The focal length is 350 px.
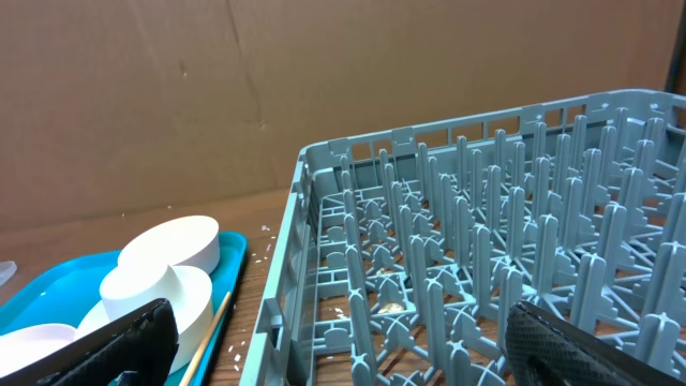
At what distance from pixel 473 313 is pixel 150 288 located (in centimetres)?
28.2

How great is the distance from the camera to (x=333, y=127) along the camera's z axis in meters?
0.592

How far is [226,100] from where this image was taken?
1.887 ft

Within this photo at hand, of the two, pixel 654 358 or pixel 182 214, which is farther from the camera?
pixel 182 214

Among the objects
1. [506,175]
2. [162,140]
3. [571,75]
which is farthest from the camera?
[162,140]

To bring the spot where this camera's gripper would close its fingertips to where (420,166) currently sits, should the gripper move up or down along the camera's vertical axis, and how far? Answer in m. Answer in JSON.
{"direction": "up", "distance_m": 0.070}

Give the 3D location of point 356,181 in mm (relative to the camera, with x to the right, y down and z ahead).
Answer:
(25, -15, 525)

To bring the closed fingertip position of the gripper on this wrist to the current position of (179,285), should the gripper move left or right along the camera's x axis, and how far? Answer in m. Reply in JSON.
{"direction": "left", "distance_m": 0.149}

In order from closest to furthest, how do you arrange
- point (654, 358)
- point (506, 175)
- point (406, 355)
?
point (654, 358), point (406, 355), point (506, 175)

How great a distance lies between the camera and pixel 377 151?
20.61 inches

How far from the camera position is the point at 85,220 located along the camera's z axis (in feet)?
2.227

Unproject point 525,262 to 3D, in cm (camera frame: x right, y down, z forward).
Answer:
(18.2, 6.9, 33.9)

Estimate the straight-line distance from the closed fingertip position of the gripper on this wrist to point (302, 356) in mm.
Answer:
198

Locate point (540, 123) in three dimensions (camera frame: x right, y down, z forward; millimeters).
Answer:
(272, -92, 467)

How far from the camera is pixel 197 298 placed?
320mm

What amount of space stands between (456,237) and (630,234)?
0.186 meters

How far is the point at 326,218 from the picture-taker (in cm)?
47.1

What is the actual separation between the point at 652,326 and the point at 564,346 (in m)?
0.199

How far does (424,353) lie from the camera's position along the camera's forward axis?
10.96 inches

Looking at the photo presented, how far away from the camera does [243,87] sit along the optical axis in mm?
566

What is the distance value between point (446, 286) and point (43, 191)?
0.745 m

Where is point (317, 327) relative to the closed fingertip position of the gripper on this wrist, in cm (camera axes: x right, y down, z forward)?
(-1.9, 8.5, 21.2)

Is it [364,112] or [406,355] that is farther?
[364,112]

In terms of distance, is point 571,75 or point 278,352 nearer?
point 278,352

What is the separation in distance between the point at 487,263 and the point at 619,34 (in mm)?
481

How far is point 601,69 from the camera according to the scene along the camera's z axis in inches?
21.42

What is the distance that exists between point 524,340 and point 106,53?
67.0 centimetres
